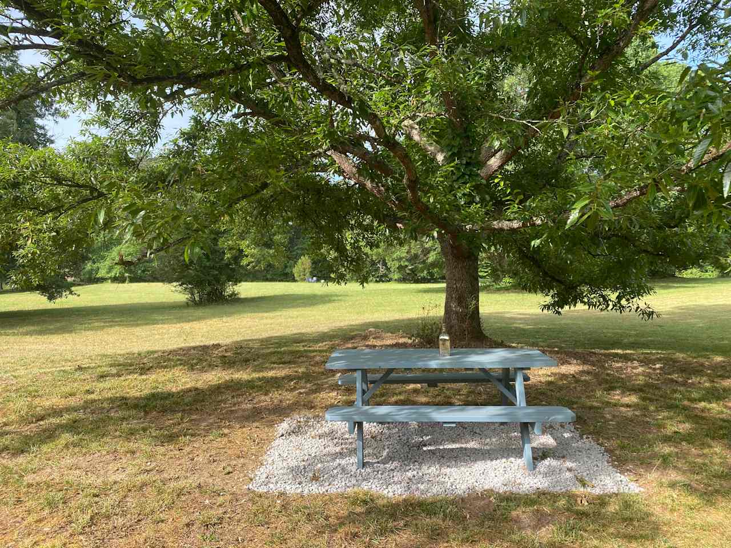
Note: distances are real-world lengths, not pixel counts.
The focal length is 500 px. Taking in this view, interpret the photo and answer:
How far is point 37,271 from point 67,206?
3.79 feet

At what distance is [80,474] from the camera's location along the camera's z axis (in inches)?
152

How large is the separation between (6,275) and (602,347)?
15.6 meters

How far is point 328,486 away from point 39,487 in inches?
83.3

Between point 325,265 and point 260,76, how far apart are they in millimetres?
6520

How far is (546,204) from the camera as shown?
5137 millimetres

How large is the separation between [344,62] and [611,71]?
430cm

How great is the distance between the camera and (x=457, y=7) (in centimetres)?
689

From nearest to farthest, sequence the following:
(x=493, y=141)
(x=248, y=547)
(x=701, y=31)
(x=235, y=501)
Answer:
(x=248, y=547)
(x=235, y=501)
(x=493, y=141)
(x=701, y=31)

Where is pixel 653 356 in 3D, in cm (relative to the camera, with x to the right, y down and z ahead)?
(491, 141, 859)

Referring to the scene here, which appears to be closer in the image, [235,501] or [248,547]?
[248,547]

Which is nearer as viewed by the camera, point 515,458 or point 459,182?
point 515,458

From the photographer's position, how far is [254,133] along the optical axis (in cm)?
657

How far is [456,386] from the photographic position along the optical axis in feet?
20.4

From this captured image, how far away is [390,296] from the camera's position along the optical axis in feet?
91.5

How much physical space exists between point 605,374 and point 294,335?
8.00 m

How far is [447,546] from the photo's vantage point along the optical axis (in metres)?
2.82

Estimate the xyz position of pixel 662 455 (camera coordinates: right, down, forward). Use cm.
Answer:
(239, 146, 404)

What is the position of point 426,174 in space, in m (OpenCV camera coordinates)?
(0.79, -1.30, 6.58)

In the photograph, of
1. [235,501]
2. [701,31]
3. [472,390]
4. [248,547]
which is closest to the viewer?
[248,547]

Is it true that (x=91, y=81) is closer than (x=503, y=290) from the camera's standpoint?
Yes

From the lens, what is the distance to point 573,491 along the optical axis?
3449 mm

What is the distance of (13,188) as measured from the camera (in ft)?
22.2
